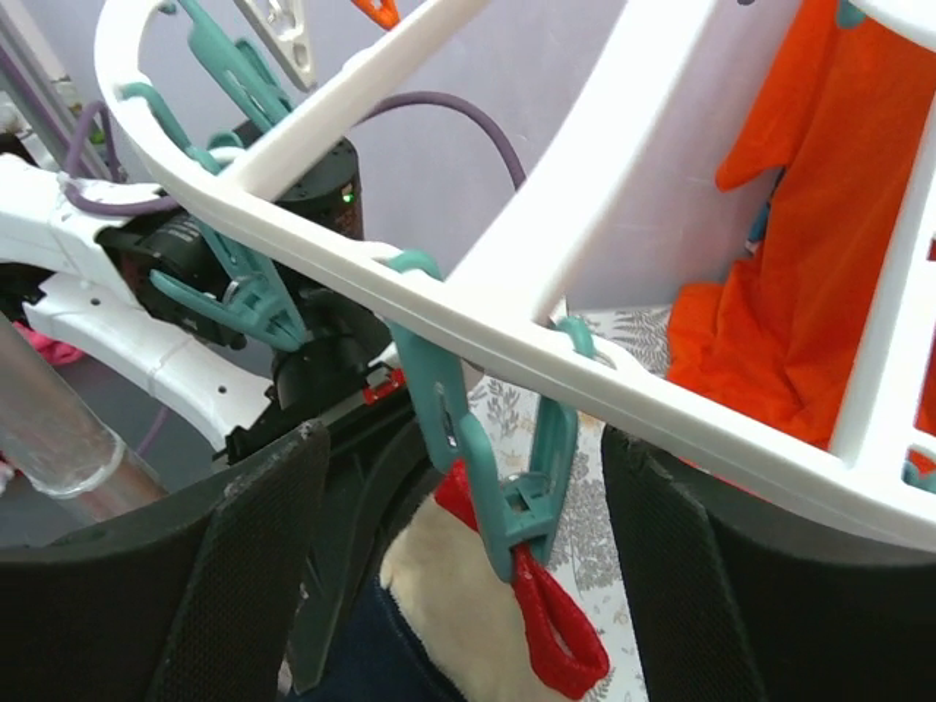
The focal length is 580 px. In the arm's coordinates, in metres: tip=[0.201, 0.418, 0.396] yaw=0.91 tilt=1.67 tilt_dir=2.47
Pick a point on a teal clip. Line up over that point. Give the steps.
Teal clip: at (518, 511)
Where the gripper would land: (463, 431)
Error right in the image ~ 0.012 m
Error up in the image ~ -0.016 m
Image right, in the arm's axes = (cos(yaw), sin(yaw)) = (cos(0.91), sin(0.91)) = (0.614, 0.790)
Image up, in the arm's axes = (-sin(yaw), cos(yaw)) = (-0.790, 0.614)
Move = error right * image right + error up * image up = 0.012 * (0.614, 0.790) + (-0.016) * (-0.790, 0.614) = (0.020, 0.000) m
Target = tip + move = (0.201, 0.418) + (0.020, 0.000) = (0.221, 0.418) m
Distance to move = sqrt(0.020**2 + 0.000**2) = 0.02000 m
Lined up already (within 0.02 m)? 0.02000 >= 0.02, so no
